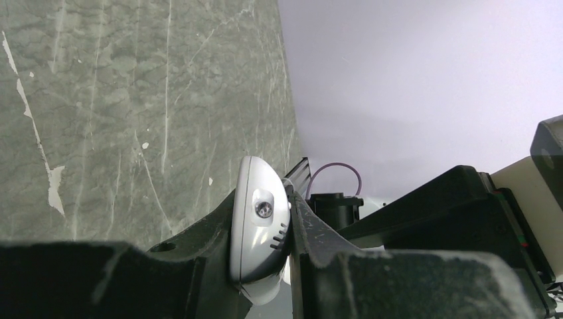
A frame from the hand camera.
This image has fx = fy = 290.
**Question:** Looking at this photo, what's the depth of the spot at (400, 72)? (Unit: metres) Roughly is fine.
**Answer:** about 0.67 metres

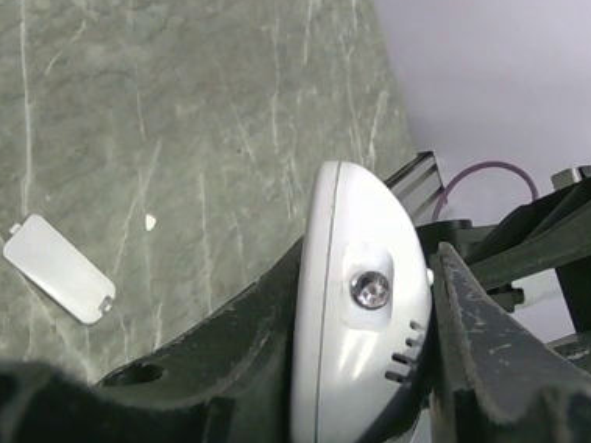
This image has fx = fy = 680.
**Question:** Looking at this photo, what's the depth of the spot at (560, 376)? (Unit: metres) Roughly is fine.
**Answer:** about 0.08 metres

